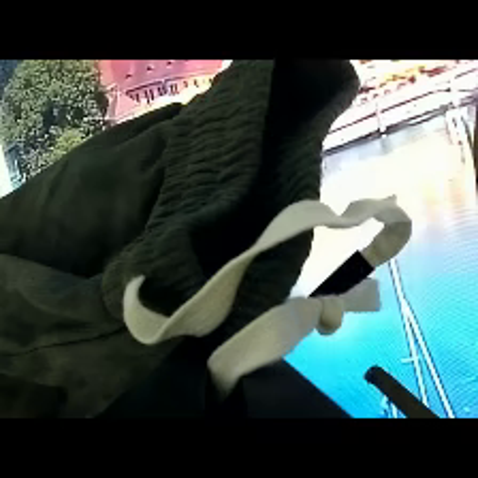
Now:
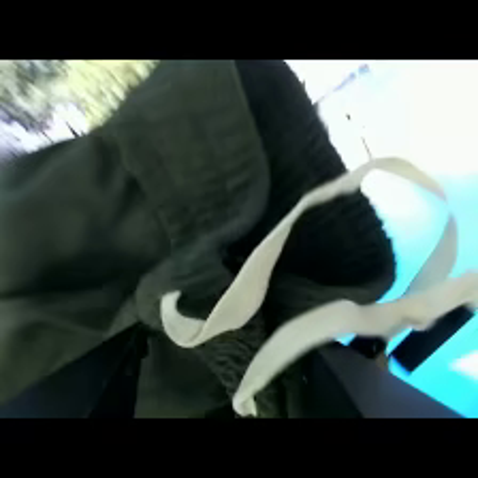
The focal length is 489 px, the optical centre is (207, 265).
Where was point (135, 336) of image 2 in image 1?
on the gripper
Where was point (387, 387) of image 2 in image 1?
on the gripper
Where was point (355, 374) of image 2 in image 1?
on the gripper
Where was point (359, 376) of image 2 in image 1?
on the gripper
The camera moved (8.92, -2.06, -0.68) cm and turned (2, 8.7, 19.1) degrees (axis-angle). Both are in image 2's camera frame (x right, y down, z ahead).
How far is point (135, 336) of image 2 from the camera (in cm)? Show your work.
Same point in image 1: it moves with the camera, so can't triangulate
Estimated depth ≈ 17.6 cm
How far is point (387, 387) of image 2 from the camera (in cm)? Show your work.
Same point in image 1: it moves with the camera, so can't triangulate
Estimated depth ≈ 13.7 cm
